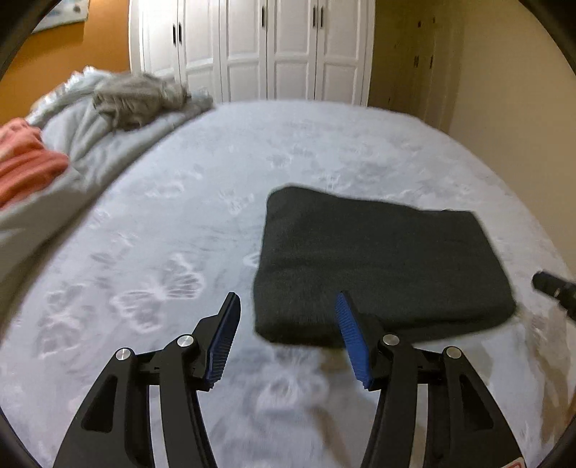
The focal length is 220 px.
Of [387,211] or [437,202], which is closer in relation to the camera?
[387,211]

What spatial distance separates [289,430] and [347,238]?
19.2cm

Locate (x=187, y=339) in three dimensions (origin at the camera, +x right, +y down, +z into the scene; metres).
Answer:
(-0.039, 0.038, 0.073)

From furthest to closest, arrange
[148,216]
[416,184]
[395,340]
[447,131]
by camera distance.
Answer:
[447,131] → [416,184] → [148,216] → [395,340]

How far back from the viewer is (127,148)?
1.647 feet

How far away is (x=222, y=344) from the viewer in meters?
0.084

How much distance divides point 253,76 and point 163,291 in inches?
78.49

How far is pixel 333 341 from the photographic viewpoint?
0.599 ft

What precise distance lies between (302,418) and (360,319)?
4.42 inches

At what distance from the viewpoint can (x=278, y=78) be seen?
1543 mm

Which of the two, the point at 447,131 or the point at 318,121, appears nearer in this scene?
the point at 318,121

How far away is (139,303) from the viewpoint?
203 millimetres

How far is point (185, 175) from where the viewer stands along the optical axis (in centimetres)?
42.7

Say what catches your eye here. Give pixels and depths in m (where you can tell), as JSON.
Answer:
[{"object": "pants", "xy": [378, 266], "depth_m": 0.199}, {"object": "pink cloth", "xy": [25, 162]}, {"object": "bed", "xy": [216, 201], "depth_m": 0.348}]

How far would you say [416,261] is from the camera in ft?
0.669

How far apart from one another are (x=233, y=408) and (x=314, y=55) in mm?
2098

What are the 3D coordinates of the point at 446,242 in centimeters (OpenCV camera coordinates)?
(19.3, 0.1, 22.4)

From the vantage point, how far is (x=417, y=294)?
6.56 inches
